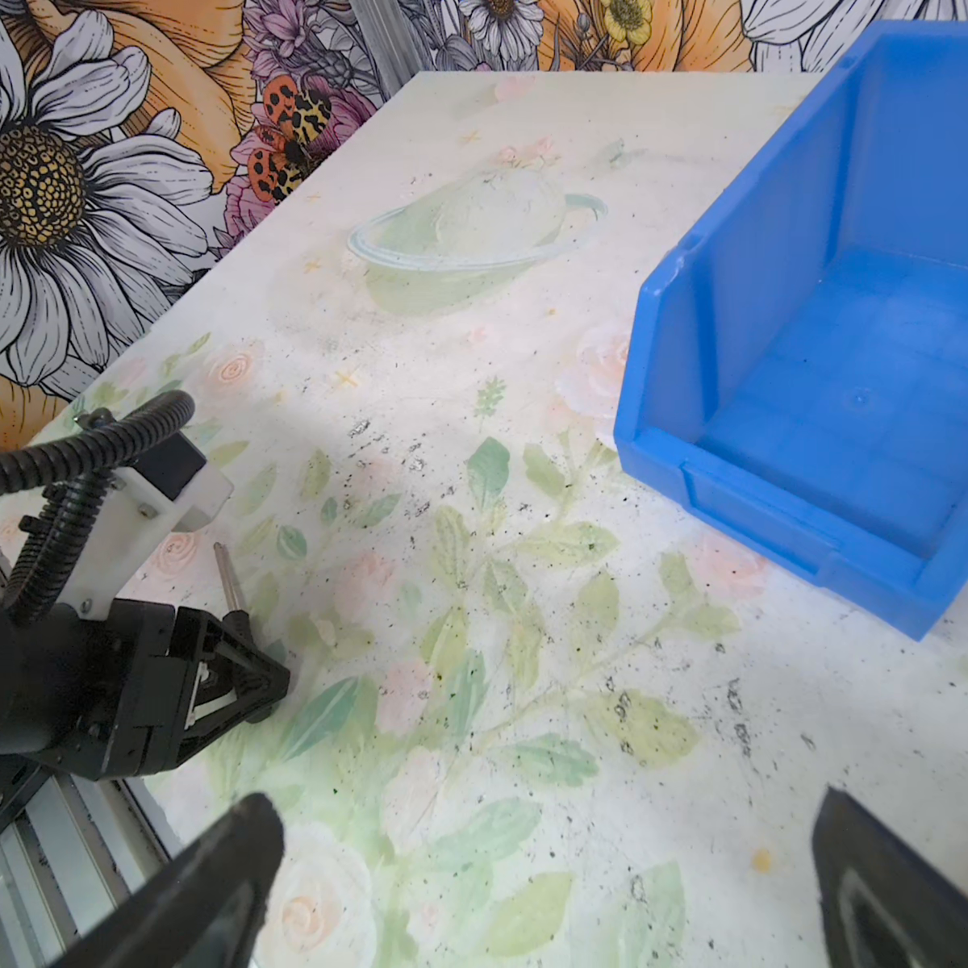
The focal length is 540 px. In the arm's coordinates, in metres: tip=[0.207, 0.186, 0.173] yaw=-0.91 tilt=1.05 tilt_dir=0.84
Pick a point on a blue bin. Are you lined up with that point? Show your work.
Blue bin: pixel (874, 377)
Going straight down, the gripper lands at: (653, 847)
Offset right in the image ≈ 0.149 m
Offset up in the image ≈ 0.212 m
Image right, in the arm's axes = (cos(yaw), sin(yaw)) = (cos(-0.91), sin(-0.91)) = (0.614, -0.790)
Image up, in the arm's axes = (-sin(yaw), cos(yaw)) = (0.790, 0.614)
Move = offset right * image right + offset up * image up = 0.149 * (0.614, -0.790) + 0.212 * (0.790, 0.614) = (0.259, 0.012) m
New position = tip + move = (0.207, 0.186) + (0.259, 0.012) = (0.466, 0.198) m
Distance to move = sqrt(0.259^2 + 0.012^2) = 0.259 m
Lined up (within 0.02 m)? 0.259 >= 0.02, so no
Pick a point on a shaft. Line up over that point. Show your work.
Shaft: pixel (228, 577)
Going straight down, the gripper lands at: (653, 847)
Offset right in the image ≈ -0.276 m
Offset up in the image ≈ 0.155 m
Image right, in the arm's axes = (cos(yaw), sin(yaw)) = (cos(-0.91), sin(-0.91)) = (0.614, -0.790)
Image up, in the arm's axes = (-sin(yaw), cos(yaw)) = (0.790, 0.614)
Move = offset right * image right + offset up * image up = -0.276 * (0.614, -0.790) + 0.155 * (0.790, 0.614) = (-0.047, 0.313) m
New position = tip + move = (0.207, 0.186) + (-0.047, 0.313) = (0.160, 0.499) m
Distance to move = sqrt((-0.047)^2 + 0.313^2) = 0.317 m
Already lined up (within 0.02 m)? 0.317 >= 0.02, so no
